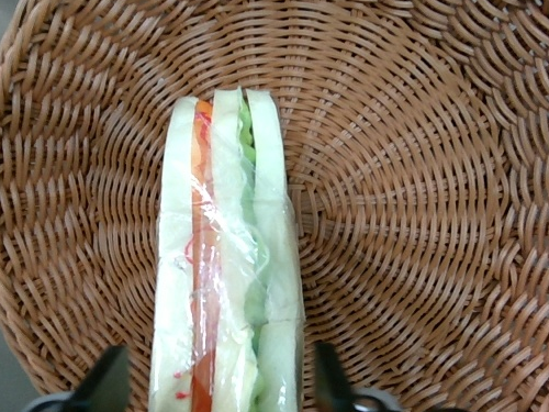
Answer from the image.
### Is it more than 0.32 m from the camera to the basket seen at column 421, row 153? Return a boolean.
false

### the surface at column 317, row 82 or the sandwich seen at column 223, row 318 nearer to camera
the sandwich seen at column 223, row 318

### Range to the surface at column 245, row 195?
approx. 0.156 m

